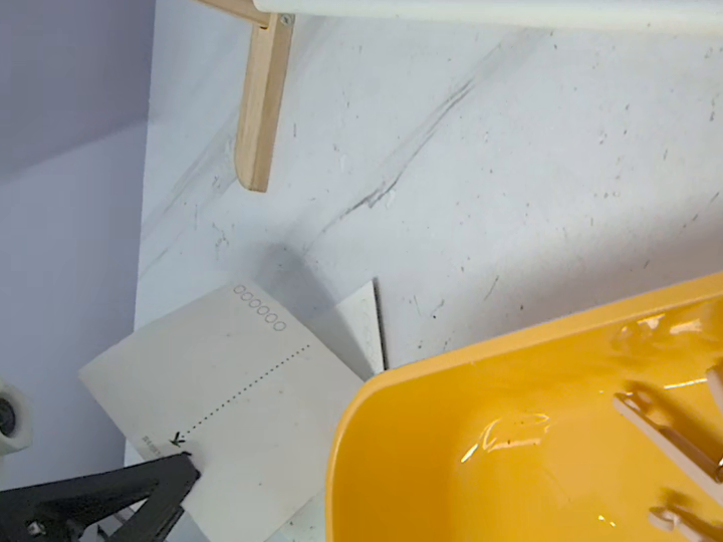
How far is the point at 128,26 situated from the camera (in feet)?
2.474

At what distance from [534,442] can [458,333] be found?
2.80 inches

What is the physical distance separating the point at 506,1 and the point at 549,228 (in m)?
0.092

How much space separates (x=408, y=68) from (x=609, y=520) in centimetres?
24.3

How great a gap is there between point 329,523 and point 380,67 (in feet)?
0.772

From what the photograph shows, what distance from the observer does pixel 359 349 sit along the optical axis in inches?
15.37

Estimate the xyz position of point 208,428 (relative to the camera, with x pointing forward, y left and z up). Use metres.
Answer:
(0.368, 0.072, -0.076)

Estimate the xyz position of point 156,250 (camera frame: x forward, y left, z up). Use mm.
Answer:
(676, 169, 13)

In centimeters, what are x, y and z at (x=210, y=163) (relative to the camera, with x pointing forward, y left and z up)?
(58.8, 10.7, 7.5)

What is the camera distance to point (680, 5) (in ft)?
0.753

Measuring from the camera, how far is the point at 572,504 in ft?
0.823

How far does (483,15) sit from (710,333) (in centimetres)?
17.6

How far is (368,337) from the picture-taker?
384 millimetres

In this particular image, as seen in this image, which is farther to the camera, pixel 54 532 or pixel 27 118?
pixel 27 118

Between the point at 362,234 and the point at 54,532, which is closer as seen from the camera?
the point at 54,532

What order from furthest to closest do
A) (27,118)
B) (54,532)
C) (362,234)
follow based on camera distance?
(27,118) → (362,234) → (54,532)

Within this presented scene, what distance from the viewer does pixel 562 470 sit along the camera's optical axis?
0.840ft

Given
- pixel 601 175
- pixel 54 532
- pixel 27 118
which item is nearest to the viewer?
pixel 601 175

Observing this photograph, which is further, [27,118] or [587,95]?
[27,118]

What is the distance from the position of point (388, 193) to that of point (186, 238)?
0.279 metres

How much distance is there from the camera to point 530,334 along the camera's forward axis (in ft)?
0.640

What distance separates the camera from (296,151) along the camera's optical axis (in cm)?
47.3

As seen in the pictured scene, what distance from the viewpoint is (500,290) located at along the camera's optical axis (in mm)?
302
